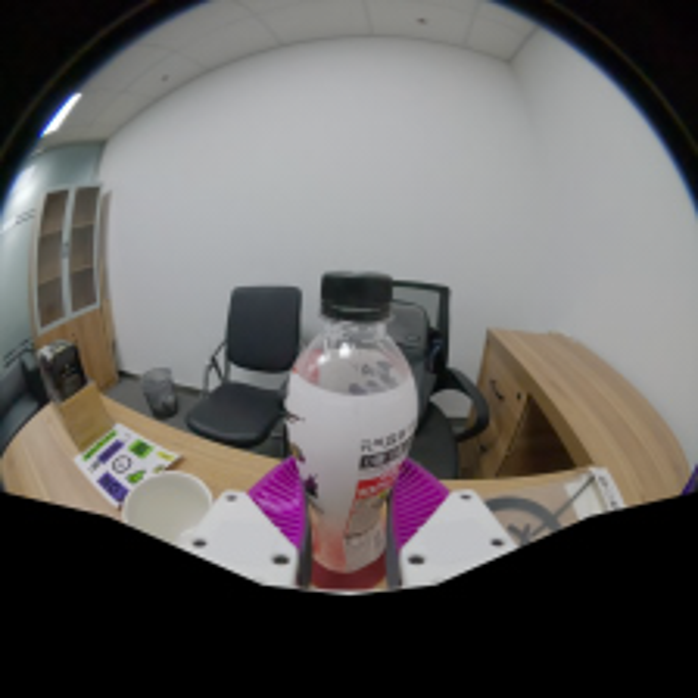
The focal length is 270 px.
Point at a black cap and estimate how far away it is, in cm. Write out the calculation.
Position in the image: (353, 303)
Endpoints: (356, 275), (356, 319)
Apparent size = 319 - 275 = 44 px
True size ≈ 1.4 cm
Distance from the camera = focal length × true size / apparent size = 270 × 1.4 / 44 = 8.6 cm
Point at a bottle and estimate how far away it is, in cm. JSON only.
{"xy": [353, 394], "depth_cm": 8.7}
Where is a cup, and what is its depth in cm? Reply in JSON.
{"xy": [166, 506], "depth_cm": 17.7}
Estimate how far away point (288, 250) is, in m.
1.331
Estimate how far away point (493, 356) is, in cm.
87.9
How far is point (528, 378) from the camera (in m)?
0.586
